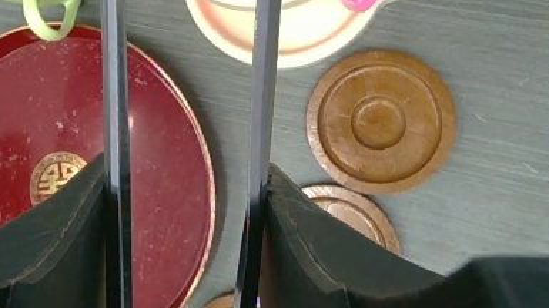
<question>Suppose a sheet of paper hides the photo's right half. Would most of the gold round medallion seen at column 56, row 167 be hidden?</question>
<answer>no</answer>
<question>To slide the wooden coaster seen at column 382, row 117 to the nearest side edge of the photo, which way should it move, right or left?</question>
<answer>right</answer>
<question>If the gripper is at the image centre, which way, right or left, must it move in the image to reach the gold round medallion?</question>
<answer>left</answer>
